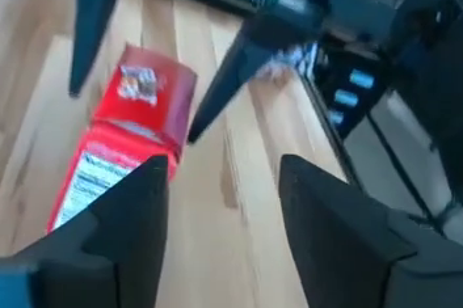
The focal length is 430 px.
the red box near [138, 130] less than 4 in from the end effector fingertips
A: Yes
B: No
A
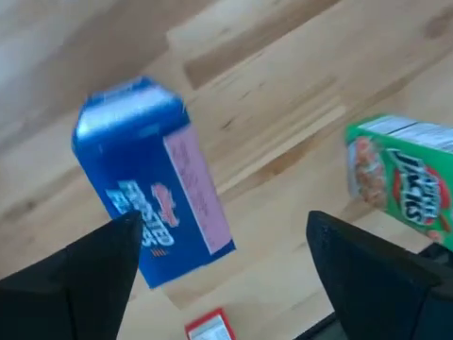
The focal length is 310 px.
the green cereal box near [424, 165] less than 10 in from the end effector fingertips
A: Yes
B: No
A
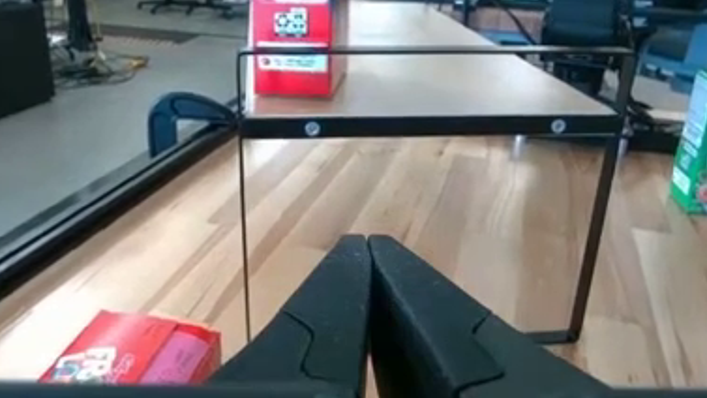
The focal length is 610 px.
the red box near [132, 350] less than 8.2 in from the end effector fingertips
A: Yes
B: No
A
